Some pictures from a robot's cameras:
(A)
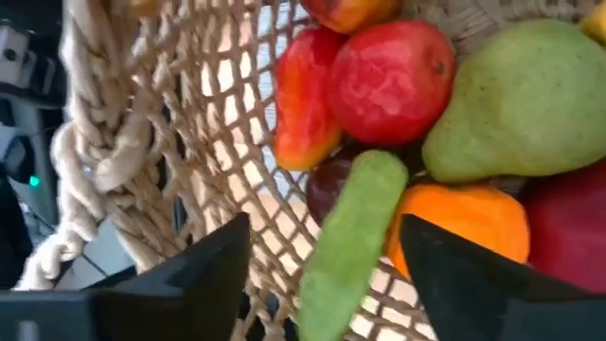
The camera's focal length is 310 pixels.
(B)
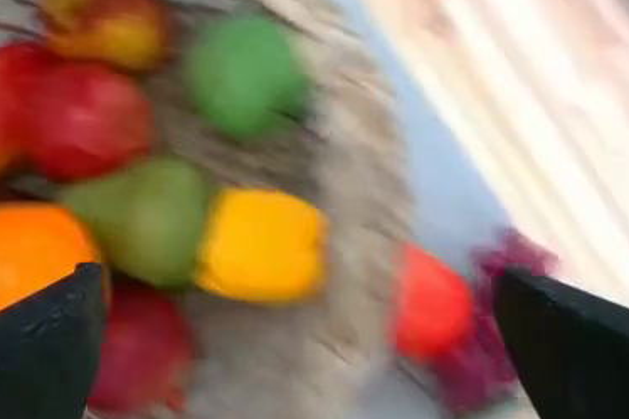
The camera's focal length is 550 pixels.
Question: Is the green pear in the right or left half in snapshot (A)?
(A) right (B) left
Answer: (A)

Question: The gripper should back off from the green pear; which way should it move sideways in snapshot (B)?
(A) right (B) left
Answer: (A)

